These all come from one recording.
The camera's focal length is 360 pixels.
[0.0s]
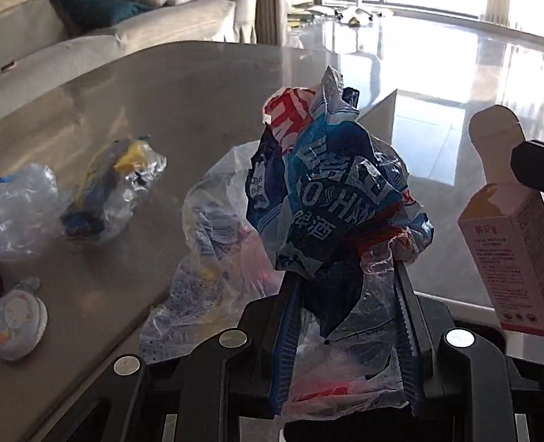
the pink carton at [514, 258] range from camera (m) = 0.12
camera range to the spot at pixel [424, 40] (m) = 2.29
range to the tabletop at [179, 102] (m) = 0.47
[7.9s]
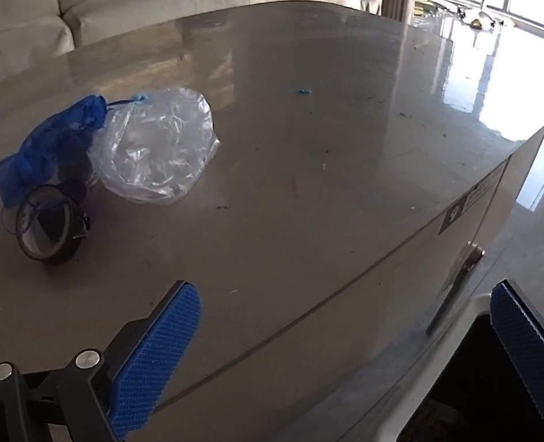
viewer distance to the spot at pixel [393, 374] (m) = 0.53
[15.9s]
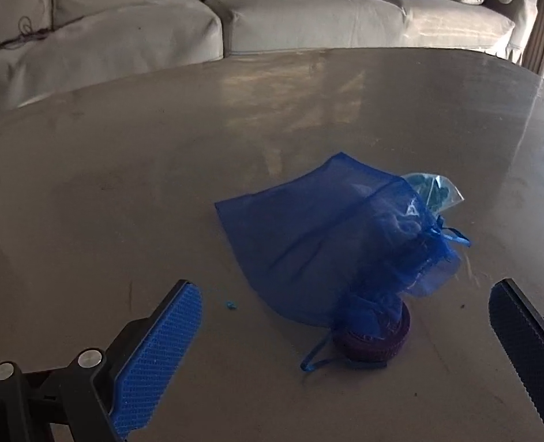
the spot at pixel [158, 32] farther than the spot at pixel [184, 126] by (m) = 0.59
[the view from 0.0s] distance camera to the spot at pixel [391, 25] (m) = 2.70
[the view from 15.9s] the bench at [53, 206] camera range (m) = 0.30
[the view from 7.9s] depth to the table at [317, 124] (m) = 0.31
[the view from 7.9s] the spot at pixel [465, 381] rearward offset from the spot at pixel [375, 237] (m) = 0.16
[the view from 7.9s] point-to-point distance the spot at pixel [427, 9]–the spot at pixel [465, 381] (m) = 3.12
